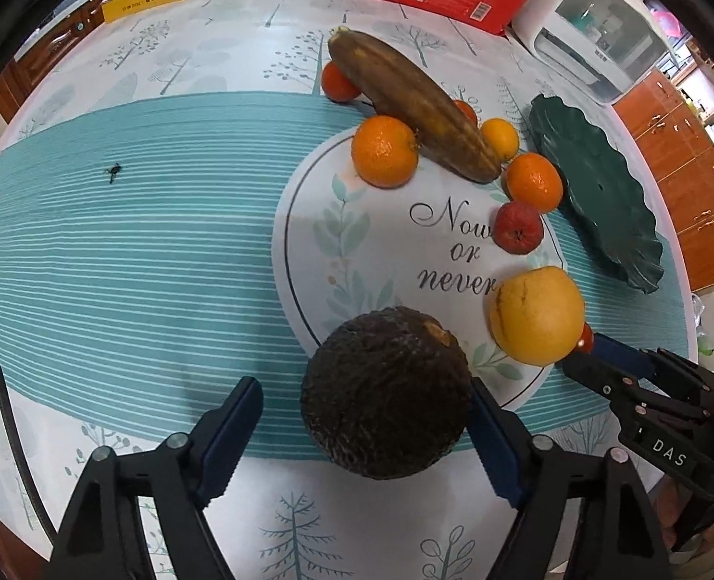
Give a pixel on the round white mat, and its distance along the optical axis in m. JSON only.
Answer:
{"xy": [311, 246], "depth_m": 0.147}

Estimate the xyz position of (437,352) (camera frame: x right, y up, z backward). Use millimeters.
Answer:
(21, -16, -72)

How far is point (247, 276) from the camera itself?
0.136 m

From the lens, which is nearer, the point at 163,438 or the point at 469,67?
the point at 163,438

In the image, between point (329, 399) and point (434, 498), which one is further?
point (434, 498)

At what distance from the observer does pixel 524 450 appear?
0.205 ft

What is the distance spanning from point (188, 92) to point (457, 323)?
250mm

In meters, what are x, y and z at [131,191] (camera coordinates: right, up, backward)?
(-0.136, 0.062, -0.134)

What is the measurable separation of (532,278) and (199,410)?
0.553ft

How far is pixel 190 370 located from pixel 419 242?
0.135 meters

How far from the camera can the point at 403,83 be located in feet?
0.413

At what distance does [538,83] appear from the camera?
0.291 m

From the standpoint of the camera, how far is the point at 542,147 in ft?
0.617

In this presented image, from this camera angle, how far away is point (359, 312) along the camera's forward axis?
14.3 centimetres

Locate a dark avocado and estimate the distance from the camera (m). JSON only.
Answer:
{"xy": [386, 390], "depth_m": 0.071}

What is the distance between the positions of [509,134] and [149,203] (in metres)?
0.244

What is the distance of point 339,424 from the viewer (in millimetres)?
75

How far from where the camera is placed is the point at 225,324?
0.419 feet

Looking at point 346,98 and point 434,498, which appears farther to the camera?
point 346,98
